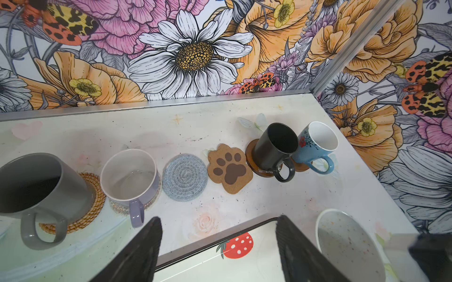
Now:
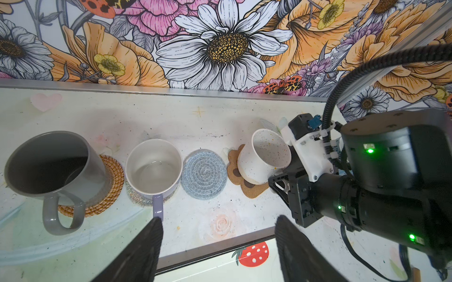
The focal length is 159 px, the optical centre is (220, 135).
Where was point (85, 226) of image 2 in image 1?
[70, 241]
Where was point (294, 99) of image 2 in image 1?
[271, 95]
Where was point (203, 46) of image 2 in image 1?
[171, 58]
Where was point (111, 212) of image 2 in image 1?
[95, 225]
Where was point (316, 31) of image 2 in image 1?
[275, 29]
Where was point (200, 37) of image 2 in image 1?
[166, 50]
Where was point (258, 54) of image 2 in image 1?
[225, 58]
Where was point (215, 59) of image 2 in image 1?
[186, 68]
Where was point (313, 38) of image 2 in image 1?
[274, 36]
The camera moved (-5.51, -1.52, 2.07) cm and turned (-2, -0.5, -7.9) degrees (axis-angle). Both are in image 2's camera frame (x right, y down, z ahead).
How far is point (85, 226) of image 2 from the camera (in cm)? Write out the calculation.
Match in image 1: (70, 241)
Lens distortion: small, but non-square pixels can throw off triangulation
Estimated depth ≈ 26.8 cm
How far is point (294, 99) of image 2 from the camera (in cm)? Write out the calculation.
Match in image 1: (271, 95)
Lens distortion: small
With the camera's turn undone = (271, 95) rotated by (2, 0.5, 7.9) degrees = (278, 97)
Parallax in x = 278 − 294 = -16 px
Pixels from centre = 278 − 220 = 58 px
Depth = (focal length × move right − pixels from centre × move ahead) ÷ parallax = (159 × (-5.51) − 58 × 2.07) ÷ (-16) = (-876.09 − 120.06) ÷ (-16) = -996.15 ÷ (-16) = 62.3 cm
